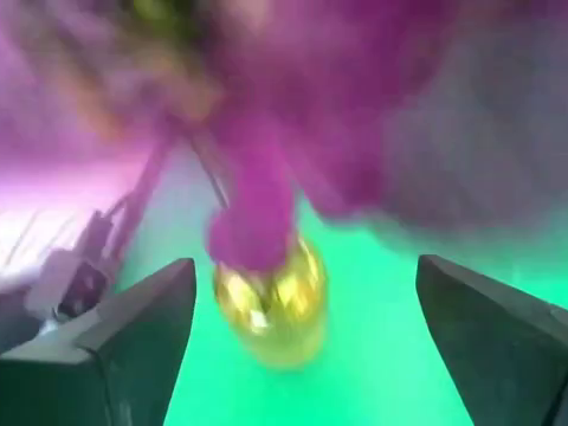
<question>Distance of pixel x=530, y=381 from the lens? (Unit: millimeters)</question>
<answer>68 mm</answer>
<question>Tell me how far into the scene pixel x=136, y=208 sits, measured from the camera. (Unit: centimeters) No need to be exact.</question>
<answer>34 cm</answer>
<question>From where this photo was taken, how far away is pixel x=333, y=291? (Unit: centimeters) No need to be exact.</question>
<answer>29 cm</answer>
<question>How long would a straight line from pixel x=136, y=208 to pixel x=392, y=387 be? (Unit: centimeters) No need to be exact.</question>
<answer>25 cm</answer>
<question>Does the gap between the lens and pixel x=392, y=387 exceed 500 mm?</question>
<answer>no</answer>
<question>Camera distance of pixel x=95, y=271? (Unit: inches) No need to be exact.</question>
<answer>11 in</answer>
